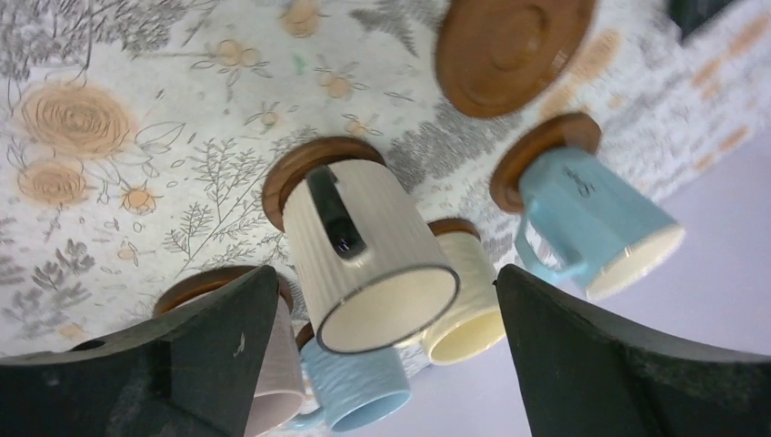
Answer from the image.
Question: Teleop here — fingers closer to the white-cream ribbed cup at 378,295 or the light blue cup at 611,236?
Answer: white-cream ribbed cup

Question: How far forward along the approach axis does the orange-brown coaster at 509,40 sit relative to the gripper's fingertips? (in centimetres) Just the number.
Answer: 16.0

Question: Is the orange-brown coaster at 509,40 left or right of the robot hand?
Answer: right

